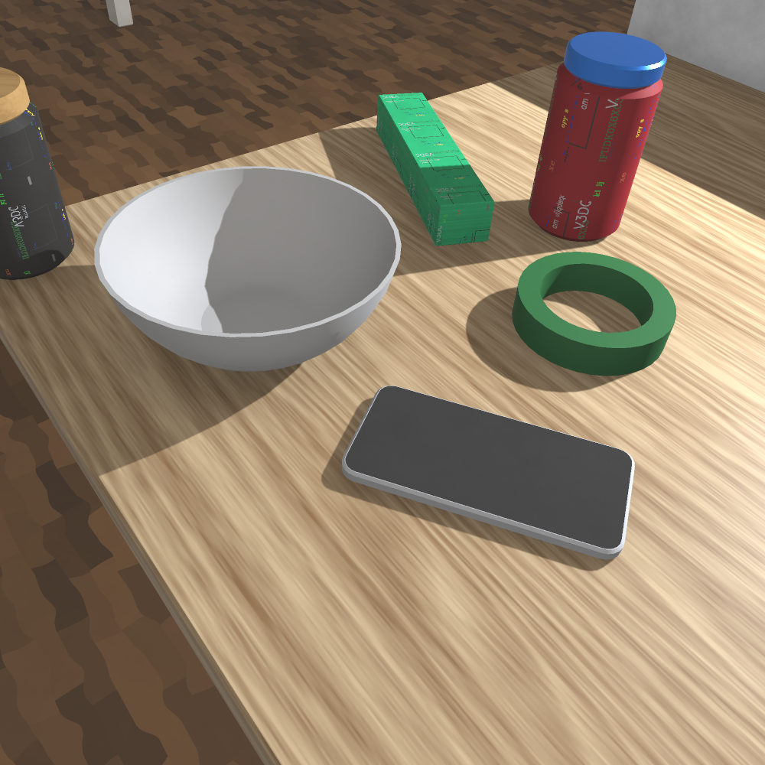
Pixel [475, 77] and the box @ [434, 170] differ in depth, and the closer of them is the box @ [434, 170].
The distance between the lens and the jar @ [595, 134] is 52 cm.
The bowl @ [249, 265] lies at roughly 53 cm from the camera.
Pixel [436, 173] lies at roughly 58 cm from the camera.
